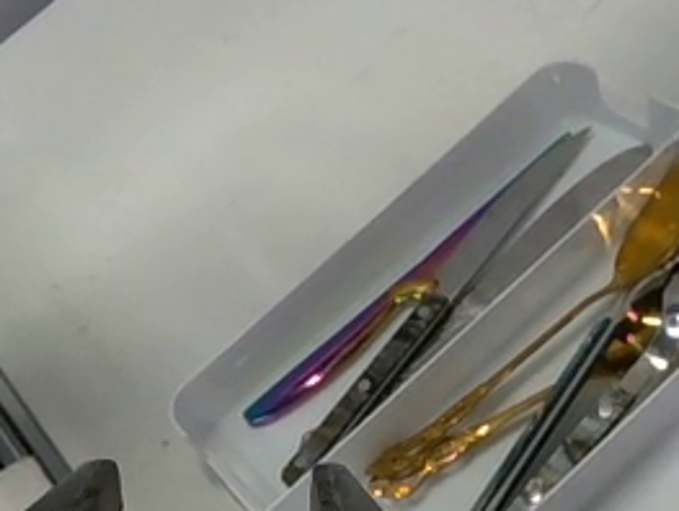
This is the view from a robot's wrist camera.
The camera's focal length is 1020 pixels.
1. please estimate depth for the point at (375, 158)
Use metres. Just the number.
0.57
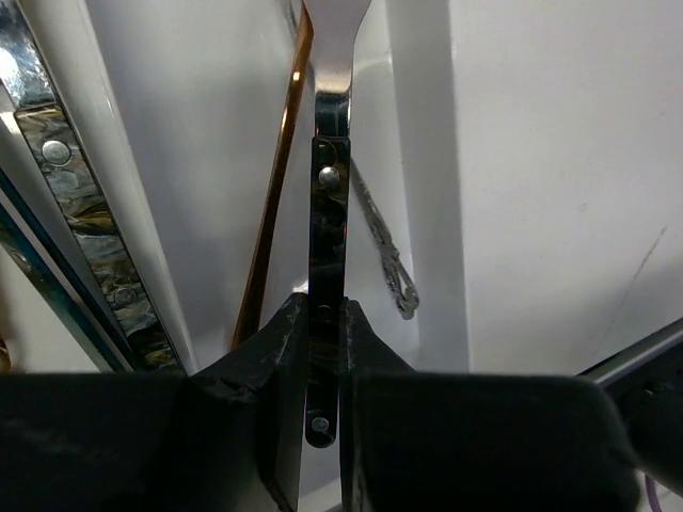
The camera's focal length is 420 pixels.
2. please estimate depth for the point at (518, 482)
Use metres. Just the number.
0.03
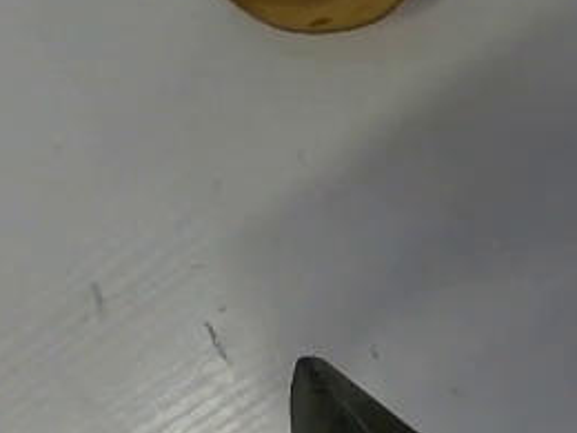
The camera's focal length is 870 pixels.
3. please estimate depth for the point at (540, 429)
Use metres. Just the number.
0.22
